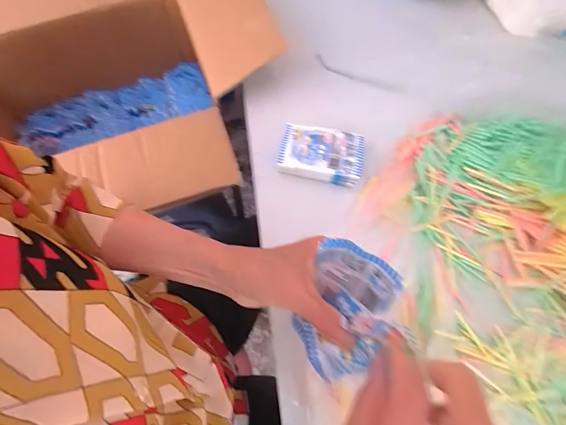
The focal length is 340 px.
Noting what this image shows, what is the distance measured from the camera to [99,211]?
1.037 feet

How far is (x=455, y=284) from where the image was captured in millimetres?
386

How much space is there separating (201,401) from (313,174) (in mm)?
281

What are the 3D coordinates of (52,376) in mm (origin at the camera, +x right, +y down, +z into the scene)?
(-131, 93, 191)

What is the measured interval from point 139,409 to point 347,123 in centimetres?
43.9

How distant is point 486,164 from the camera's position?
1.356 feet

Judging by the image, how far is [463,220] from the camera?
16.17 inches

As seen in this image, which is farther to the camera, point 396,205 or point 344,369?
point 396,205

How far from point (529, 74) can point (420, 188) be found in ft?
0.68

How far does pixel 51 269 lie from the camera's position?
0.21 m

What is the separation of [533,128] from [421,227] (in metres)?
0.19

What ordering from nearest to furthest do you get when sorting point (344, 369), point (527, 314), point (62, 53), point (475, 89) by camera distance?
point (344, 369) < point (527, 314) < point (475, 89) < point (62, 53)

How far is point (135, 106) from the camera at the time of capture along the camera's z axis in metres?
0.69

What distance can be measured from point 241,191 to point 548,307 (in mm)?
911

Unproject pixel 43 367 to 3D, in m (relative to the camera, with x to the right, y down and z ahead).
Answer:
(-0.135, 0.087, 0.190)

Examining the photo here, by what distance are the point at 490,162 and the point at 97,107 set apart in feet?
2.27

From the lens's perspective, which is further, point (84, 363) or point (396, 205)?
point (396, 205)

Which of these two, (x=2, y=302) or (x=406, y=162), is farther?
(x=406, y=162)

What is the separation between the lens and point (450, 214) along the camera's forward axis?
41.4 cm

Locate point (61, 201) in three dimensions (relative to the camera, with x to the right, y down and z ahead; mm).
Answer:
(-204, -10, 309)

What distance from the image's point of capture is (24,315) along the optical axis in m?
0.19

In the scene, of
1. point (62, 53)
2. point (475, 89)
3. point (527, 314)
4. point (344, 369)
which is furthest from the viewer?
point (62, 53)

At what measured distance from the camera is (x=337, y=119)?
516 mm
